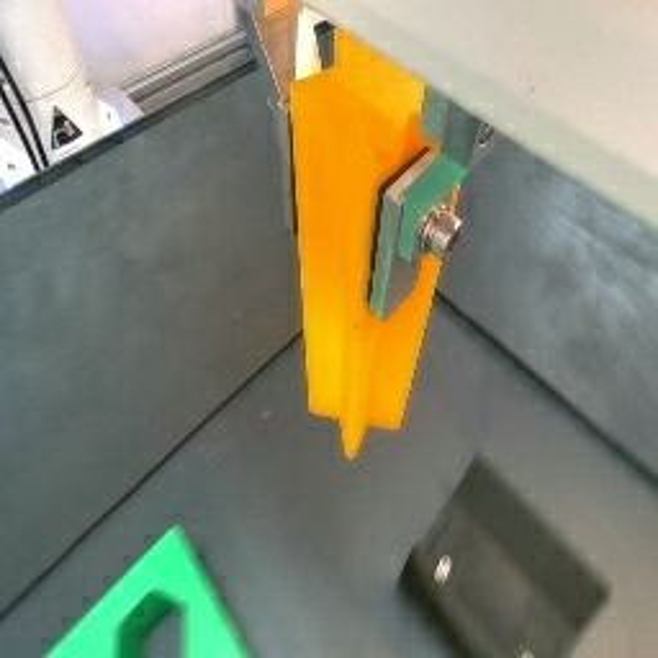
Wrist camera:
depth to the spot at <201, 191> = 40.0 centimeters
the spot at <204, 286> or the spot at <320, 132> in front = The spot at <320, 132>
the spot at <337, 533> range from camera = 35.9 centimeters
